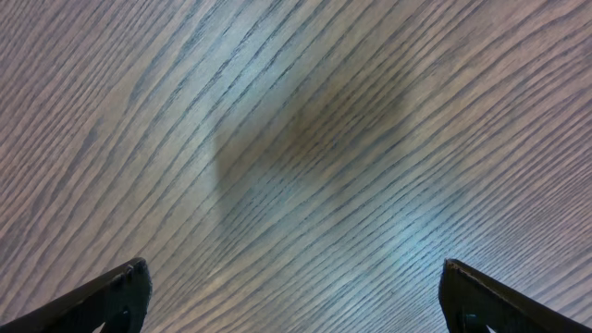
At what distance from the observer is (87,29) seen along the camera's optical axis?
17.3cm

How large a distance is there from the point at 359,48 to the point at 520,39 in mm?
92

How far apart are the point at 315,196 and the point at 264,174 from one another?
0.04m

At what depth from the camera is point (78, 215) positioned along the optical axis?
20.3 cm

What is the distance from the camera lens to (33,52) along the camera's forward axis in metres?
0.18

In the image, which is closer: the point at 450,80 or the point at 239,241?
the point at 450,80

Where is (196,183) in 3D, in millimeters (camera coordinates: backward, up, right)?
(-195, -12, -63)

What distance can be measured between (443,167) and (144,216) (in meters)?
0.20

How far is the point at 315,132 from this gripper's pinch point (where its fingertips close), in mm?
107

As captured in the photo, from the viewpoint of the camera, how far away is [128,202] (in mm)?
200

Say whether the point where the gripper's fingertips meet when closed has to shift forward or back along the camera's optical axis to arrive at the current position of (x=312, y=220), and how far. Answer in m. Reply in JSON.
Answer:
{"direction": "forward", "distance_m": 0.105}

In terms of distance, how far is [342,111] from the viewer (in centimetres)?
18.2

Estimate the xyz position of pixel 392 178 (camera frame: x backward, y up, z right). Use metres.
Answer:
(-0.192, -0.008, 0.063)

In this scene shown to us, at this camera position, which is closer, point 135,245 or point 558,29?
point 558,29

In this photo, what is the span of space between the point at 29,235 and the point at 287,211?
18.1 cm

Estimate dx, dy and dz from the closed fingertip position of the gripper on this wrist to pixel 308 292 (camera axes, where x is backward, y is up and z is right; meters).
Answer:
(-0.119, -0.056, 0.011)

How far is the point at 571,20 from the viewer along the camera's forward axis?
0.550ft

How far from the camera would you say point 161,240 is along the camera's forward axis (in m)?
0.21

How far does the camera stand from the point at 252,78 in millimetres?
178

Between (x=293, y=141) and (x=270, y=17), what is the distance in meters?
0.07

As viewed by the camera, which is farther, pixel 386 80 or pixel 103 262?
pixel 103 262

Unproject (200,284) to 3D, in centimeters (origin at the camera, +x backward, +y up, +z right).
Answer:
(-21.4, -8.5, -6.7)

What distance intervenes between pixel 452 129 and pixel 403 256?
9.1cm

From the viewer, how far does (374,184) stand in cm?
19.3

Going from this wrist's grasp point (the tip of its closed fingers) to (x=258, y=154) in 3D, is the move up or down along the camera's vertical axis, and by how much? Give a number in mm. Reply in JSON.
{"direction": "up", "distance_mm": 41}
